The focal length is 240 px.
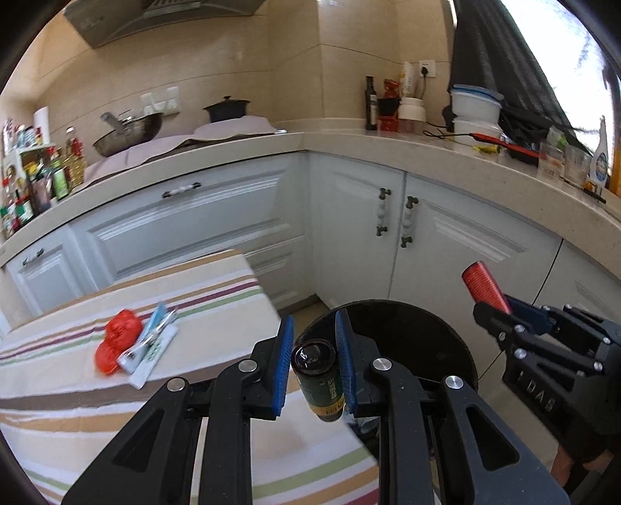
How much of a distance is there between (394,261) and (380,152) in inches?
10.43

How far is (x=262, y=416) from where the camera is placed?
0.064m

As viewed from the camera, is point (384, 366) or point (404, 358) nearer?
point (384, 366)

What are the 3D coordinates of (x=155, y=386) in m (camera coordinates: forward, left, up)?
(0.189, 0.172, -0.136)

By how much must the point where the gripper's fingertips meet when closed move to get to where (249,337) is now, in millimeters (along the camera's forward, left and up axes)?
(124, 73, -52)

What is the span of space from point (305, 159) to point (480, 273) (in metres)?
0.704

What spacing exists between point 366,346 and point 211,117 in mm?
991

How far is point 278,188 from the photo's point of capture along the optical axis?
2.457ft

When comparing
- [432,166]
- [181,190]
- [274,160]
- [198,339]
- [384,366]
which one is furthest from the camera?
[274,160]

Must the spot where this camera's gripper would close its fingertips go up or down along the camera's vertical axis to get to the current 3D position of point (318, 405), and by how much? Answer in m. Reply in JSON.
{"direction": "down", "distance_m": 0.041}

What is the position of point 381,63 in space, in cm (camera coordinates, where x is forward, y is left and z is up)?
(73.1, -29.3, 85.4)

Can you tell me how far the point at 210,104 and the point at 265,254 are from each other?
0.816m

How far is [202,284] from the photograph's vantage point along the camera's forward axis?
1.126 ft

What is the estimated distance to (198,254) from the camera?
27.62 inches

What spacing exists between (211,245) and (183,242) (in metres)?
0.095

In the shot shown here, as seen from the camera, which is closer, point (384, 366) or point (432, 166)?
point (384, 366)

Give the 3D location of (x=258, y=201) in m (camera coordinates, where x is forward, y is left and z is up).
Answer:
(0.732, 0.176, 0.191)

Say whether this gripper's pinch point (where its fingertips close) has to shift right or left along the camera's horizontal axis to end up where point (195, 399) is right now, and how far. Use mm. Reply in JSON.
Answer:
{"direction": "left", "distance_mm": 39}

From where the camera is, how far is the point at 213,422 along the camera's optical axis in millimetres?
49

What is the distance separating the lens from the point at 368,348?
0.291 ft

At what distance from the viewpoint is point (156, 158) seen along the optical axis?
52.0 cm

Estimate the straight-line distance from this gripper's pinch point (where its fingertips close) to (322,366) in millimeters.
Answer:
37

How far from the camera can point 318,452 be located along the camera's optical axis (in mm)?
146

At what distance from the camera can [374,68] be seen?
2.403ft

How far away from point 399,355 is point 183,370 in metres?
0.357

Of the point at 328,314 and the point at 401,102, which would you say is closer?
the point at 328,314

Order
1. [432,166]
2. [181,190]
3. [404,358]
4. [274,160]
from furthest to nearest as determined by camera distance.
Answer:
1. [274,160]
2. [181,190]
3. [404,358]
4. [432,166]
